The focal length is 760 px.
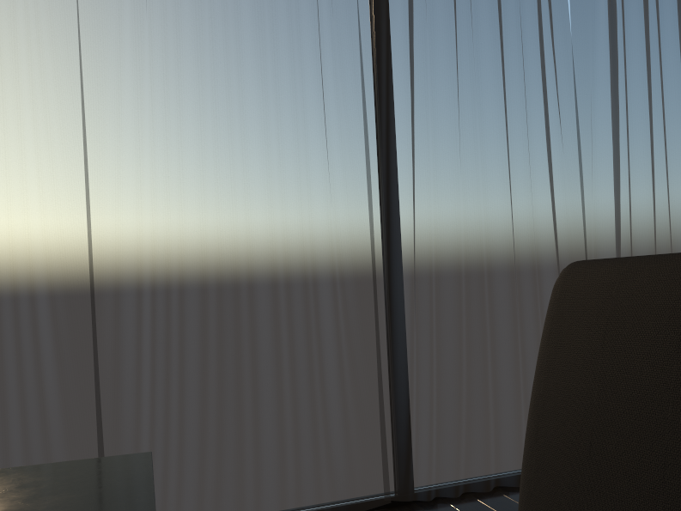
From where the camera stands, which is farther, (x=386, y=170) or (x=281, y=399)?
(x=386, y=170)

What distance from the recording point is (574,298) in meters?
0.72

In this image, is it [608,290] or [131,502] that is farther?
[131,502]

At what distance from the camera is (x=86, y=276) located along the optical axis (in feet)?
9.07

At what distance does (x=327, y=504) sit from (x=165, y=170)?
1.46 metres

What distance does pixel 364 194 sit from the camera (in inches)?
124

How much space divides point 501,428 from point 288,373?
1036 mm

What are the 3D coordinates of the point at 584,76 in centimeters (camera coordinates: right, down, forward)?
(117, -86, 357)

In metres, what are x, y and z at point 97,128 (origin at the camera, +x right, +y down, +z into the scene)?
(-0.87, -0.46, 2.80)

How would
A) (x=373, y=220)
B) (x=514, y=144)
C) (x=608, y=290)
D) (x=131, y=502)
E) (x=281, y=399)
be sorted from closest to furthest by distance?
(x=608, y=290) → (x=131, y=502) → (x=281, y=399) → (x=373, y=220) → (x=514, y=144)

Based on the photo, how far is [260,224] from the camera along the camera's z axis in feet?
9.80

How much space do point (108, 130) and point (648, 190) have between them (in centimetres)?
250

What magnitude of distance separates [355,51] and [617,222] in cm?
148

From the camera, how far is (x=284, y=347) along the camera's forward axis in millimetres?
2991

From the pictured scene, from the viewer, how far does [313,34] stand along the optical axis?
3.07 meters

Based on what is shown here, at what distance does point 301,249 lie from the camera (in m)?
3.03

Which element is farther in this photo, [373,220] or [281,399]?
[373,220]

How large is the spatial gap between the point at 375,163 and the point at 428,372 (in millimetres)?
912

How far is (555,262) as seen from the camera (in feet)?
11.2

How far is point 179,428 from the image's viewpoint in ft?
9.44

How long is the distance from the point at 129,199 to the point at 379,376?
3.96 feet

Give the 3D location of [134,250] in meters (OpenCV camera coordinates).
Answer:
(-0.74, -0.02, 2.79)

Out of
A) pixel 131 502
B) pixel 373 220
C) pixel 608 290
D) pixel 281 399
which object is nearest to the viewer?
pixel 608 290
